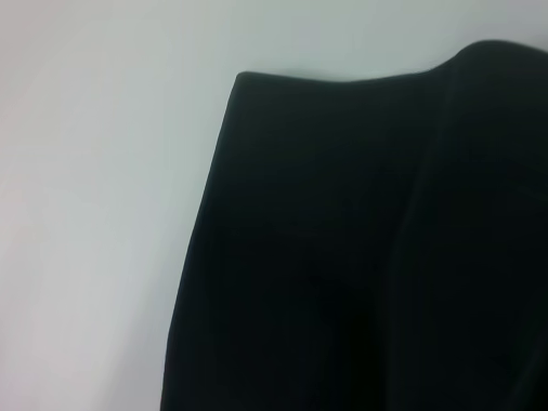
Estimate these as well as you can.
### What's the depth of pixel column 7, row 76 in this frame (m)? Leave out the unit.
0.590

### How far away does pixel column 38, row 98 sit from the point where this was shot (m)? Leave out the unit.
0.547

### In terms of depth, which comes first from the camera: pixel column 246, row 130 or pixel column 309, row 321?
pixel column 309, row 321

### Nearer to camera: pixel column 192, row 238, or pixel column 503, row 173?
pixel column 503, row 173

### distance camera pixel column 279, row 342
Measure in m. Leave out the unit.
0.330

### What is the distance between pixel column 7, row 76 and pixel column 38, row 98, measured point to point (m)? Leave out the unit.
0.066

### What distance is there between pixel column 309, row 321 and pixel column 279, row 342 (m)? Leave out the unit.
0.019

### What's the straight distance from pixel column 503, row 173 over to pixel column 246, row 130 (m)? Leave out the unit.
0.161

